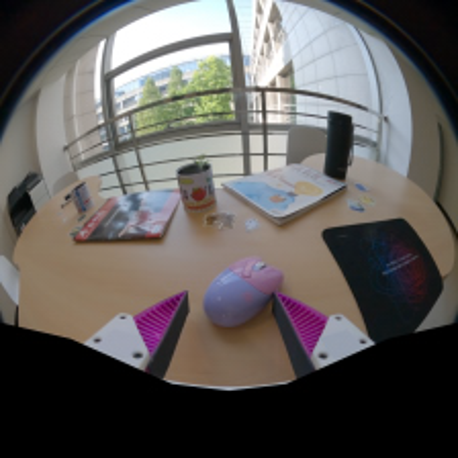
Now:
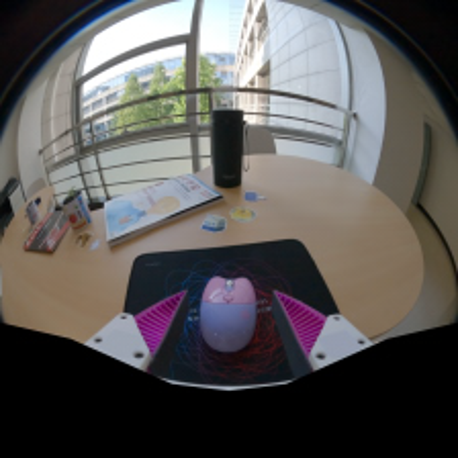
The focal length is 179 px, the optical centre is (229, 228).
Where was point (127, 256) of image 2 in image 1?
[310, 232]
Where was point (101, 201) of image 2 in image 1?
hidden
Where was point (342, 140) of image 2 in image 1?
[377, 141]
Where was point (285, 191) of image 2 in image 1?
[375, 185]
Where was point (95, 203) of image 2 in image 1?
hidden
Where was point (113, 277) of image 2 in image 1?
[311, 252]
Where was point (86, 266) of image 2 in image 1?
[260, 248]
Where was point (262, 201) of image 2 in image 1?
[369, 191]
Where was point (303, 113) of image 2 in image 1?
hidden
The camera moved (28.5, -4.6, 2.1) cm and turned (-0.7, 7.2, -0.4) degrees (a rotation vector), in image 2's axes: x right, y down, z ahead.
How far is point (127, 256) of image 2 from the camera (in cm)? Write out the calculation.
Same point in image 1: (310, 232)
Lens distortion: too large to triangulate
Depth ≈ 28.1 cm
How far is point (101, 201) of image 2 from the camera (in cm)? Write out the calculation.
Same point in image 1: hidden, so can't triangulate
Depth ≈ 177.0 cm
